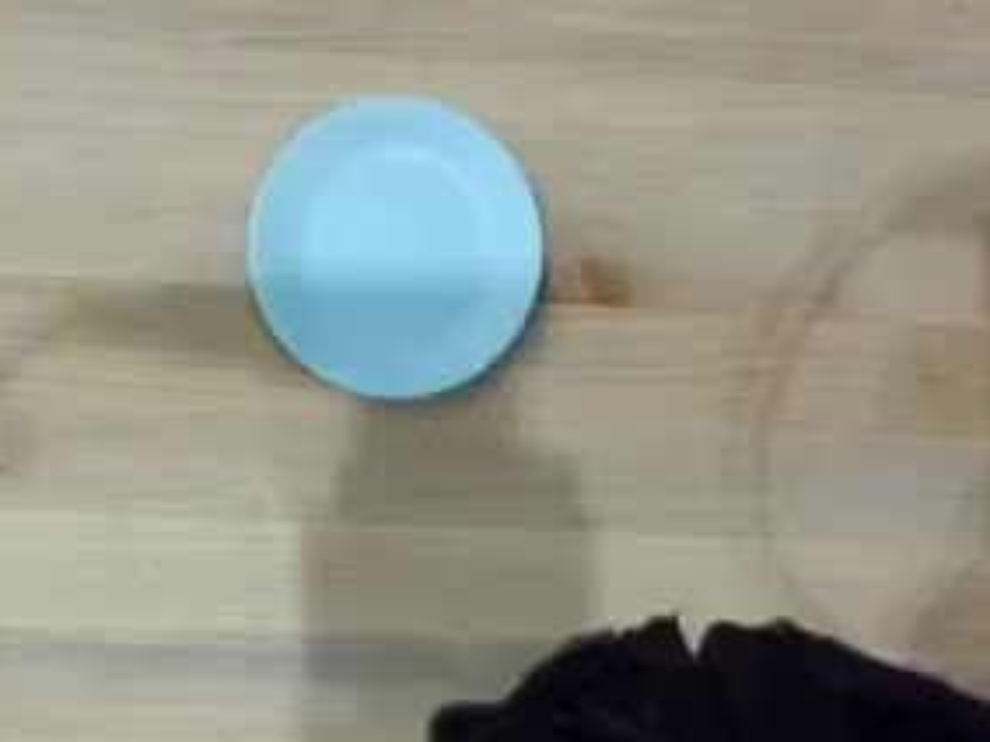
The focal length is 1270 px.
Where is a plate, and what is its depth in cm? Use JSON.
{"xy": [393, 211], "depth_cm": 49.7}
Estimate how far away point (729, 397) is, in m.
0.52
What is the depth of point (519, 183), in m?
0.50
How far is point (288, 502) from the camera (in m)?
0.51
